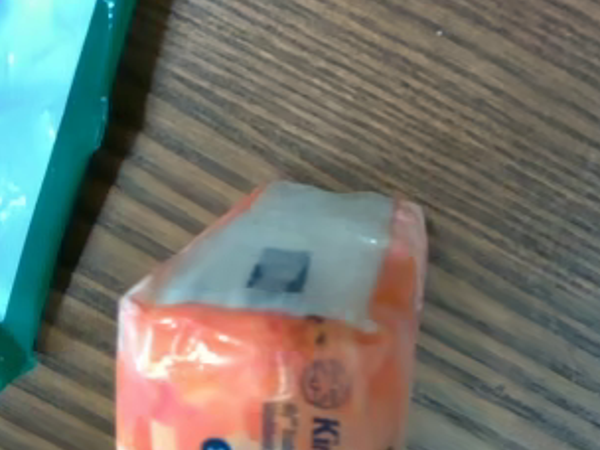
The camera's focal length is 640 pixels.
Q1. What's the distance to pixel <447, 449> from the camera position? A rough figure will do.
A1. 11 cm.

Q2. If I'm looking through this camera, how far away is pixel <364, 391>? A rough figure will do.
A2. 6 cm.

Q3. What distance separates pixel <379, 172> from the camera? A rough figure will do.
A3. 10 cm.

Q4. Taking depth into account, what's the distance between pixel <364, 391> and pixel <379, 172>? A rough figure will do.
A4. 5 cm.

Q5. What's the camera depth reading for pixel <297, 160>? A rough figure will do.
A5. 10 cm.

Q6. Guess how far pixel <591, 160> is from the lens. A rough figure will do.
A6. 10 cm.

